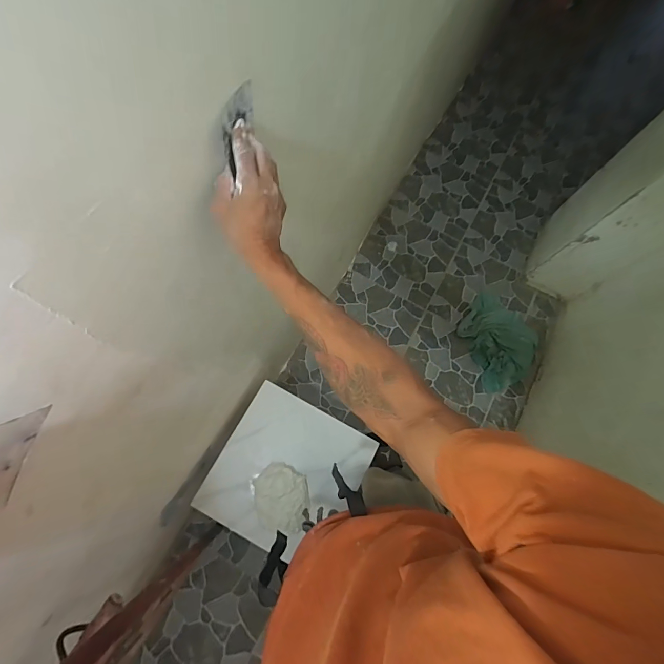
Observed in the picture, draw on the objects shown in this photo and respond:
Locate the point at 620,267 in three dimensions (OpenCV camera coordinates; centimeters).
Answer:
(87.3, -19.6, 110.1)

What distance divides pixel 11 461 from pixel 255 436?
0.744 metres

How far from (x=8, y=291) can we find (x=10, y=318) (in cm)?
2.6

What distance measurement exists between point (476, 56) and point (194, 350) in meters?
1.809

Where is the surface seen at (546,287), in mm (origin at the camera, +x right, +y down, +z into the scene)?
(851, -178, 1444)

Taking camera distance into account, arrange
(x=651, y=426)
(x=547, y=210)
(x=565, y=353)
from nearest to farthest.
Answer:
(x=651, y=426) < (x=565, y=353) < (x=547, y=210)

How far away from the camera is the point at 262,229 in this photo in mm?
395

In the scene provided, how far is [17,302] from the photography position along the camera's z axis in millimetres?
282

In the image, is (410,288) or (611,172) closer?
(611,172)

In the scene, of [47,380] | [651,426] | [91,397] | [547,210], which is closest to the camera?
[47,380]

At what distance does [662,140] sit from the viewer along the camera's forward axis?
910mm

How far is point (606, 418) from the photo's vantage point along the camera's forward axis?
1015 mm

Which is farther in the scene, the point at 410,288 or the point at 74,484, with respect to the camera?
the point at 410,288

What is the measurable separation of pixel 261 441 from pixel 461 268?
1070mm

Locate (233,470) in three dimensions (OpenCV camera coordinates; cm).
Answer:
(-27.1, 37.9, 99.8)

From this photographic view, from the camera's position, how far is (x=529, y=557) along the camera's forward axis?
0.209 meters

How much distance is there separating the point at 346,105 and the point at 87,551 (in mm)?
917

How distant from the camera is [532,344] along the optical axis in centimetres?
140.4

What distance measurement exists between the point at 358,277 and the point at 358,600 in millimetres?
1271

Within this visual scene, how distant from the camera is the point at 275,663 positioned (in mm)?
322

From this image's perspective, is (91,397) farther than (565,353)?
No

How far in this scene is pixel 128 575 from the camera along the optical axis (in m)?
0.899

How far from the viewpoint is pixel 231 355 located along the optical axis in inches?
31.58
